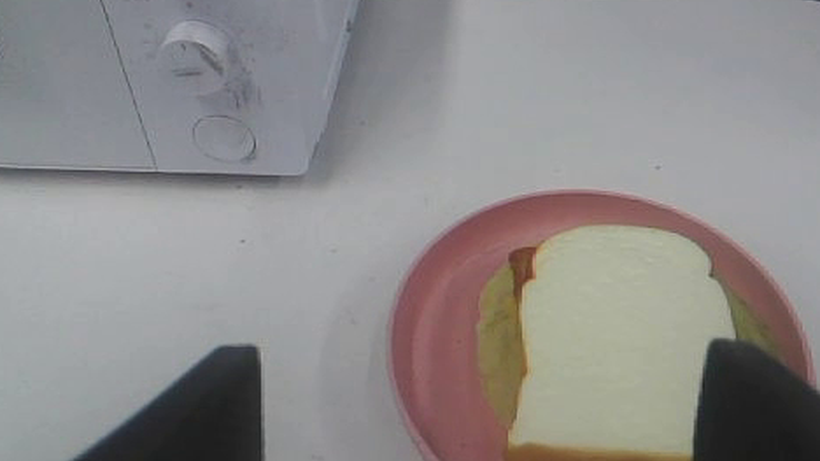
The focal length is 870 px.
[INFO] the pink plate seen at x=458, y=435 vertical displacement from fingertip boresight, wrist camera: Down 19.6 cm
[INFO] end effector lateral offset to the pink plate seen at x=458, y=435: Left 0.5 cm
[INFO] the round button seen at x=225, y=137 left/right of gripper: Left
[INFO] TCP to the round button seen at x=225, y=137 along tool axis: 39.6 cm
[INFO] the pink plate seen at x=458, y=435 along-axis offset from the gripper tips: 25.2 cm
